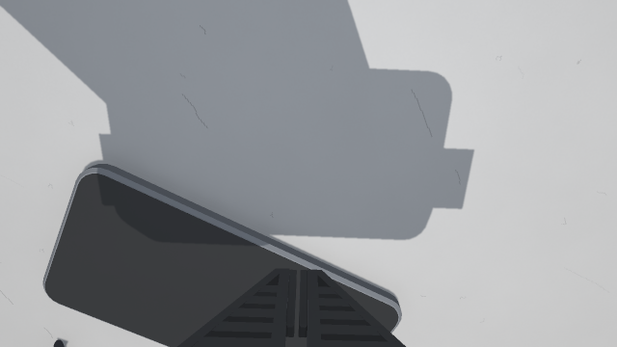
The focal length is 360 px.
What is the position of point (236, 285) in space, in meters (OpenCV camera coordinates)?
(-0.032, 0.051, 0.164)

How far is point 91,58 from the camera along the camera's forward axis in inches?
5.46

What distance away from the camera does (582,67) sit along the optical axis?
0.455ft

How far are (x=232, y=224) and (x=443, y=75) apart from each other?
105 mm

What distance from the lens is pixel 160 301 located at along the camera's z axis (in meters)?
0.167

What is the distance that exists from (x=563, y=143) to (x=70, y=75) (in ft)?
0.649

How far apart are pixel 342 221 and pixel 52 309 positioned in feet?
0.491

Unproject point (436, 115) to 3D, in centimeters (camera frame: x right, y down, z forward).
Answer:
(5.1, -2.3, 14.5)

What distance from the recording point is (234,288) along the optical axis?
16.4 centimetres

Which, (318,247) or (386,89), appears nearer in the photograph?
(386,89)

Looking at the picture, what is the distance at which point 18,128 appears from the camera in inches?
5.84

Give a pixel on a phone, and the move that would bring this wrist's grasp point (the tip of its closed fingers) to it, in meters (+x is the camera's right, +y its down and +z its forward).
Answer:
(170, 260), offset (-0.058, 0.007, 0.046)

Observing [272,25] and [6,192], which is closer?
[272,25]

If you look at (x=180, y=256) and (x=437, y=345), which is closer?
(x=180, y=256)

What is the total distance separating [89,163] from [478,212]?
16.8cm

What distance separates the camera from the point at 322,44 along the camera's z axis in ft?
0.448

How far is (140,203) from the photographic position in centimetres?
15.0

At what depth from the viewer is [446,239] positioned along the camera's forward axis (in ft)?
0.539
